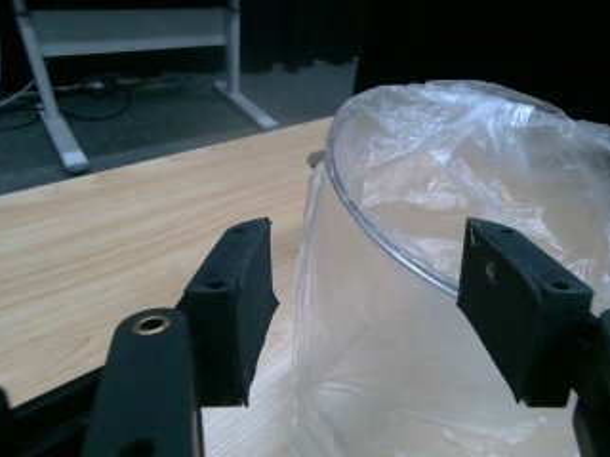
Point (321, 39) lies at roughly 2319 mm from the camera.
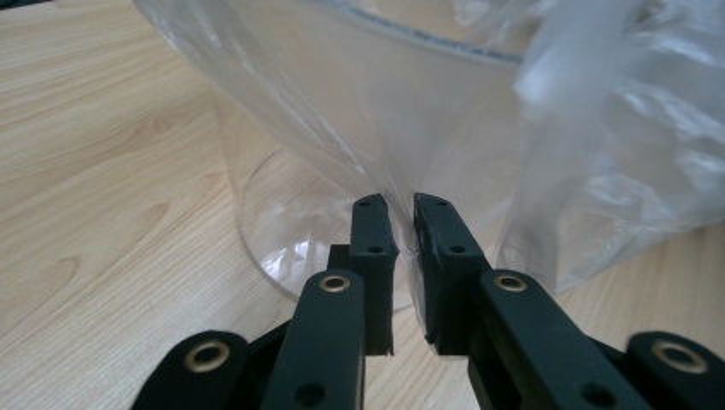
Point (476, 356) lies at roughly 75 mm from the camera.
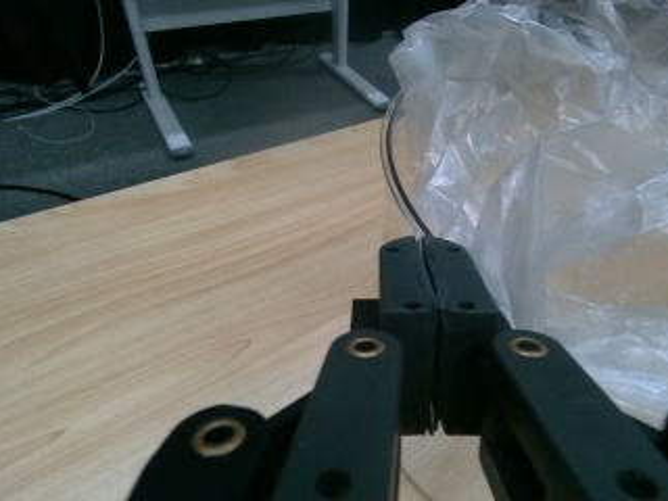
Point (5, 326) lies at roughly 273 mm from the camera.
